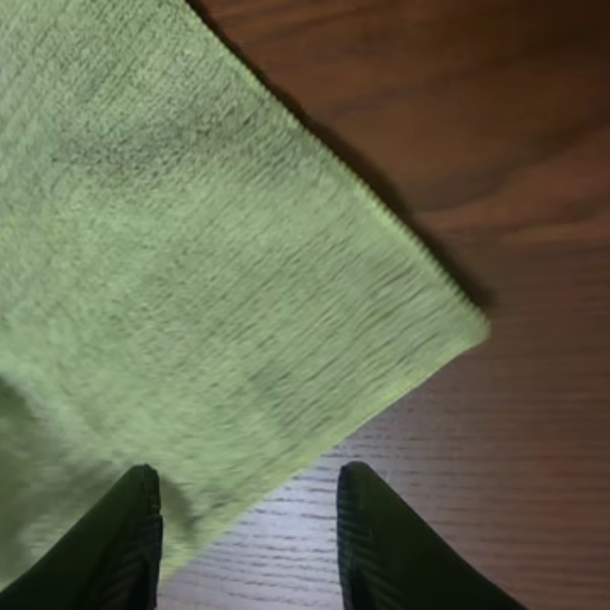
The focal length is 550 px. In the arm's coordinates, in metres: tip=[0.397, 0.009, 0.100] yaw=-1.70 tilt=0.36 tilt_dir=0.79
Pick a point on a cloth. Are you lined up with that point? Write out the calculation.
Cloth: at (102, 285)
Where the gripper would land: (330, 337)
Gap right in the image ≈ -0.092 m
Gap up in the image ≈ 0.014 m
Image right, in the arm's axes = (cos(yaw), sin(yaw)) = (cos(-1.70), sin(-1.70)) = (-0.129, -0.992)
Image up, in the arm's axes = (-sin(yaw), cos(yaw)) = (0.992, -0.129)
Move = gap right · image right + gap up · image up = -0.092 · (-0.129, -0.992) + 0.014 · (0.992, -0.129) = (0.026, 0.089) m
Target = tip + move = (0.397, 0.009) + (0.026, 0.089) = (0.423, 0.098) m
Distance to move = √(0.026² + 0.089²) = 0.093 m
Lined up (within 0.02 m)? 0.093 ≥ 0.02, so no
